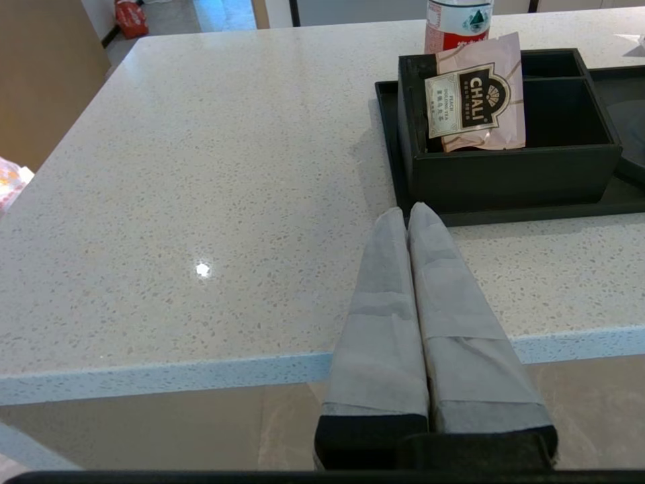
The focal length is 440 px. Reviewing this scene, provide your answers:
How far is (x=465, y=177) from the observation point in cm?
33.9

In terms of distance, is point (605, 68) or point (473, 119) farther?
point (605, 68)

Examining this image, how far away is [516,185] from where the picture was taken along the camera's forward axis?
0.34m

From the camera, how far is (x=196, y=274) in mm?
360

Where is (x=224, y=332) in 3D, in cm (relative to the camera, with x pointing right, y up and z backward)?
(-6.8, -6.5, -31.9)

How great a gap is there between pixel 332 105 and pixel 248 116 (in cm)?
9.9

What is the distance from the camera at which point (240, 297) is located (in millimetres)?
340

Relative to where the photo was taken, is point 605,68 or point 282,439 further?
point 282,439

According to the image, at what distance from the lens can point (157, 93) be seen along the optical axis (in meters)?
0.59

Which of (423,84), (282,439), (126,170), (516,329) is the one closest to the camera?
(516,329)

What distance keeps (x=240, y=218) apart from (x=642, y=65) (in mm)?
555

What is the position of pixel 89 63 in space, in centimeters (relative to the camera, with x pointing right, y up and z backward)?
(-124.1, 95.9, -251.2)

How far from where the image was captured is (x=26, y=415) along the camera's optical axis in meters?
0.37

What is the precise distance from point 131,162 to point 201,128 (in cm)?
8.5

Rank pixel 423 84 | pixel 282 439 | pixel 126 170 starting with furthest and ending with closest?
1. pixel 282 439
2. pixel 126 170
3. pixel 423 84

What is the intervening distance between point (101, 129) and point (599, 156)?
51.6 cm

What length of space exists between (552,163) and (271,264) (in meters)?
0.23

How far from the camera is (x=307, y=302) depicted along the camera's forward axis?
0.33 meters

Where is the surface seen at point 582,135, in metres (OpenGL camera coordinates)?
(0.224, 0.092, -0.357)

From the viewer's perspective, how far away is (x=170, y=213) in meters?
0.42

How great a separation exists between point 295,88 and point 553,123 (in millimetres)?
318

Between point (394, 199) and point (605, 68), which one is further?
point (605, 68)

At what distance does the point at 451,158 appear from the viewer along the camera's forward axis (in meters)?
0.33
